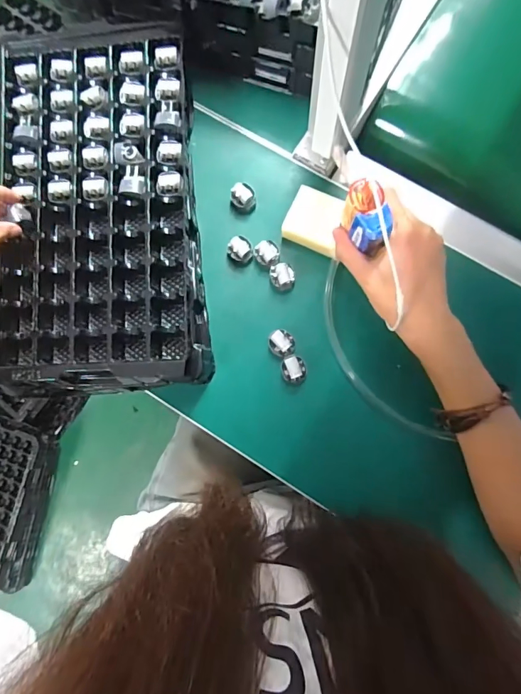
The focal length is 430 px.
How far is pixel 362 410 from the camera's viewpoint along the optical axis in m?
0.43

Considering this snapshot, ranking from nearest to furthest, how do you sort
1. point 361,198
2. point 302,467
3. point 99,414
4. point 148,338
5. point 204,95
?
point 361,198, point 148,338, point 302,467, point 204,95, point 99,414

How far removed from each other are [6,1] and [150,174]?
26.42 inches

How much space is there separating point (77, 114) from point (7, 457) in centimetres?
94.1

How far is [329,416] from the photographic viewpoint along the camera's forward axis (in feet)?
1.44

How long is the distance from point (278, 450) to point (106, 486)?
884mm

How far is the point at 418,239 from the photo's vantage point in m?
0.36

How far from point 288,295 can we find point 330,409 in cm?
12.8

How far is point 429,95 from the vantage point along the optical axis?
21.58 inches

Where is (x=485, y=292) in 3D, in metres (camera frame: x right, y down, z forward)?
(0.233, -0.056, 0.449)

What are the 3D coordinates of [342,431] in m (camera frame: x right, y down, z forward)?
(0.083, 0.087, 0.434)

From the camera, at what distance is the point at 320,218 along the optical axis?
0.44 metres

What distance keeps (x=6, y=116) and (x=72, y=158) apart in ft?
0.29

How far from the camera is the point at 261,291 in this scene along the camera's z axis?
1.511 feet

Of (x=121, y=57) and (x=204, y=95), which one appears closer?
(x=121, y=57)

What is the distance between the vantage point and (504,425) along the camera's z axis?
1.195ft

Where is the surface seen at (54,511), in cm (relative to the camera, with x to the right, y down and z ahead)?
(-56.4, 45.2, 113.9)

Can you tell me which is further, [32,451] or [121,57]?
[32,451]

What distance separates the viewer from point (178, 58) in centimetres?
43.5

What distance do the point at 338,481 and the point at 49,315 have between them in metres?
0.34

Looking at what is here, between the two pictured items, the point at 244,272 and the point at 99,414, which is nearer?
the point at 244,272

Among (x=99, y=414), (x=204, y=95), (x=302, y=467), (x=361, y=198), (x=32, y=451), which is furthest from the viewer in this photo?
(x=99, y=414)

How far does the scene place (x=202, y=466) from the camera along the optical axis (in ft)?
1.72
